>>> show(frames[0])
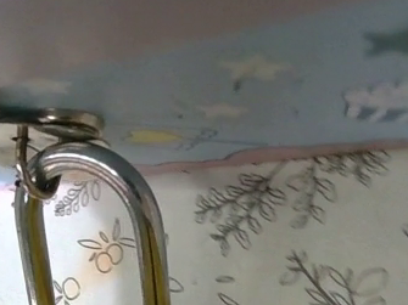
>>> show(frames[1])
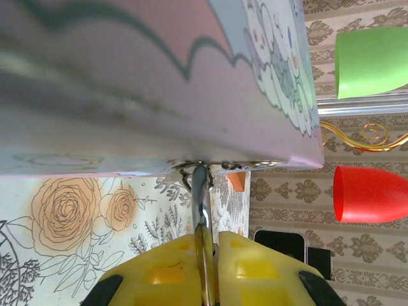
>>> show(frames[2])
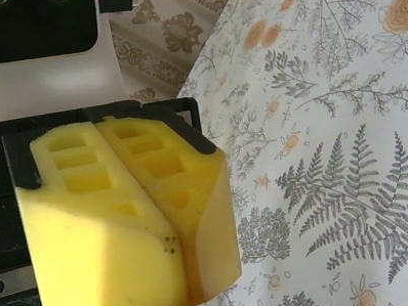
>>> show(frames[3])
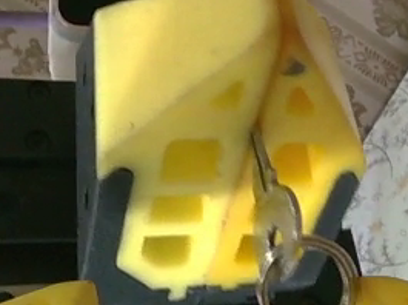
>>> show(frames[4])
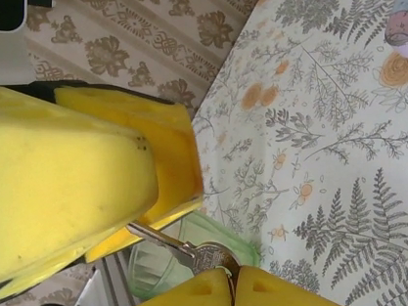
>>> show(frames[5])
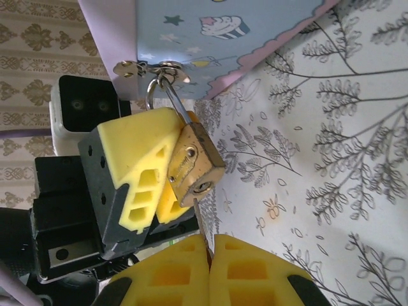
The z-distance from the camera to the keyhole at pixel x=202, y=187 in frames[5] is 109 millimeters.
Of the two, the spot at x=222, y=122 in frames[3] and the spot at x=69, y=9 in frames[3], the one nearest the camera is the spot at x=222, y=122 in frames[3].
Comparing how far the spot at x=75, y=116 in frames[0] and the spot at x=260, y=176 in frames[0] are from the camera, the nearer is the spot at x=75, y=116 in frames[0].
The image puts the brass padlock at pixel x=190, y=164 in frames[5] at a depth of 106 millimeters.
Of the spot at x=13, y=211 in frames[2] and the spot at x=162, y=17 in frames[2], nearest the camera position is the spot at x=13, y=211 in frames[2].
